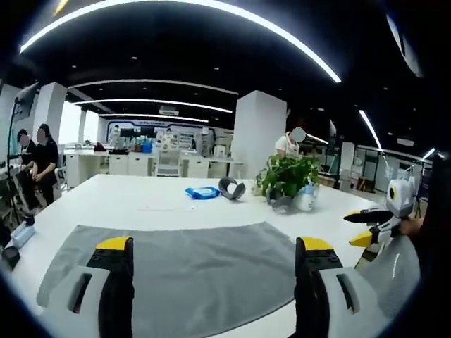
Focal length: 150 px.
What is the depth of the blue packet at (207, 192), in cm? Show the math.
Actual size: about 18.2 cm
Edges: (188, 194), (220, 191)
Size in the image = sqrt((220 - 188)^2 + (194 - 191)^2) = 32 px
Depth = focal length * actual size / size in the image = 150 * 18.2 / 32 = 85.3 cm
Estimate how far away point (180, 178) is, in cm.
116.6
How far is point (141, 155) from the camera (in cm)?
269.4
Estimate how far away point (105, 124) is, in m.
4.929
